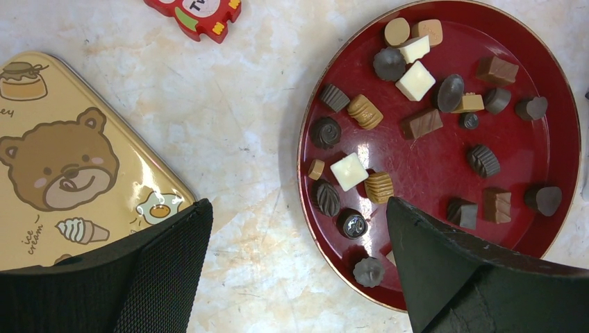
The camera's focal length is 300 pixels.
Query: Suppose the frame were flipped horizontally; would the brown block at (420, 124) then be rightward of the bear-printed lid?
Result: no
Query: If crop_x is updated from the bear-printed lid's center x to the brown block at (420, 124)'s center x, does the crop move toward the left or right?
Result: right
